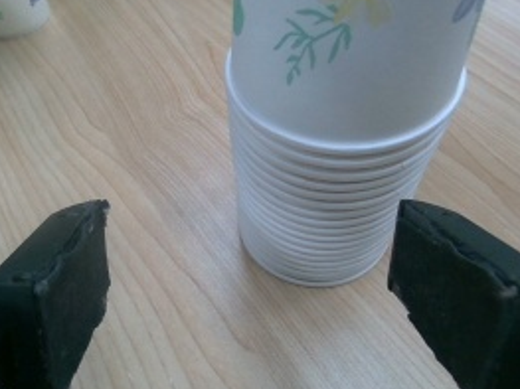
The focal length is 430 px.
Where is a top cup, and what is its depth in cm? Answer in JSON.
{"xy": [352, 34], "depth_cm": 9.2}
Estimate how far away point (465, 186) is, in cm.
21.5
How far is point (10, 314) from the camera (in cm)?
6.6
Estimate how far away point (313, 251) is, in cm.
16.6
